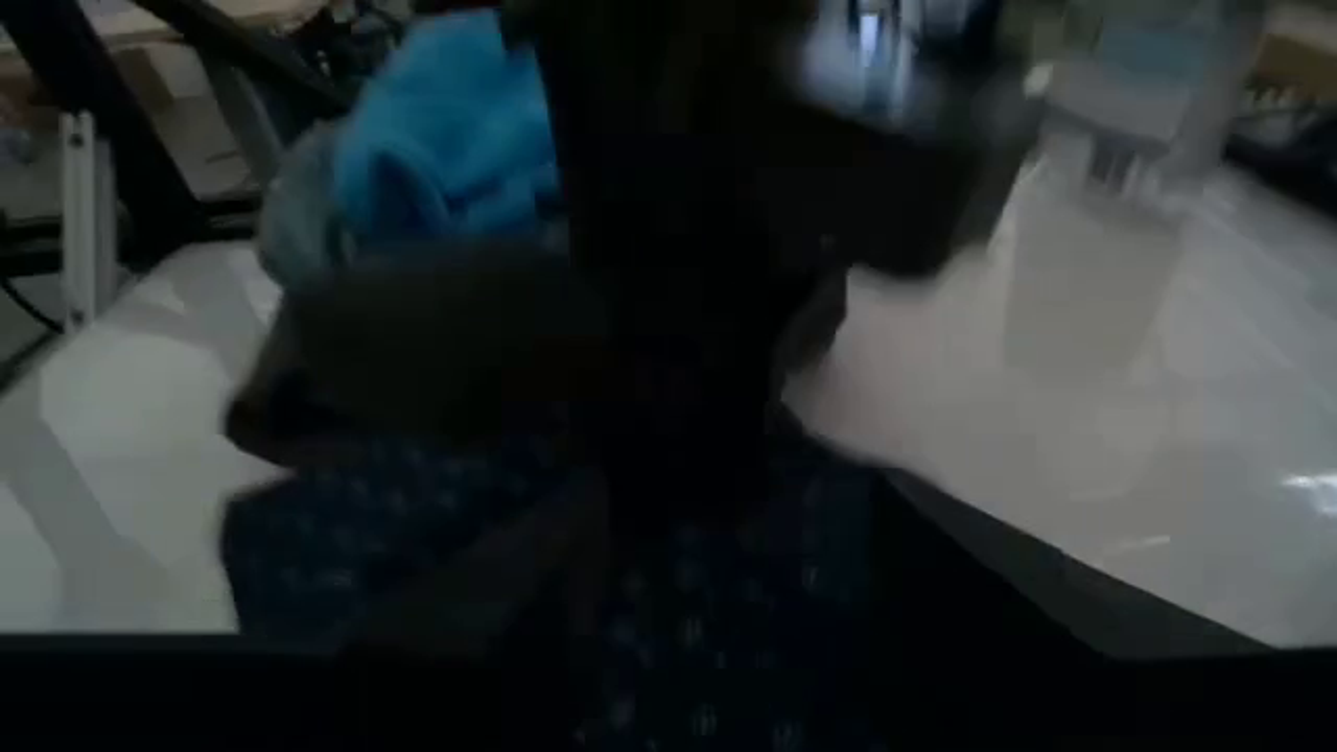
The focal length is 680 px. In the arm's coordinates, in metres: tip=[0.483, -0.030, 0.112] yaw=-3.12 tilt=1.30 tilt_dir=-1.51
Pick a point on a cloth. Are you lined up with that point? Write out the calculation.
Cloth: pixel (443, 149)
Going straight down, the gripper lands: below the image
Gap right in the image ~ -0.101 m
Gap up in the image ~ 0.192 m
Image right, in the arm's axes = (cos(yaw), sin(yaw)) = (cos(-3.12), sin(-3.12)) = (-1.000, -0.022)
Image up, in the arm's axes = (-sin(yaw), cos(yaw)) = (0.022, -1.000)
Move = gap right * image right + gap up * image up = -0.101 * (-1.000, -0.022) + 0.192 * (0.022, -1.000) = (0.105, -0.190) m
Target = tip + move = (0.483, -0.030) + (0.105, -0.190) = (0.588, -0.220) m
Distance to move = sqrt(0.105**2 + (-0.190)**2) = 0.217 m
Lined up (within 0.02 m)? 0.217 >= 0.02, so no
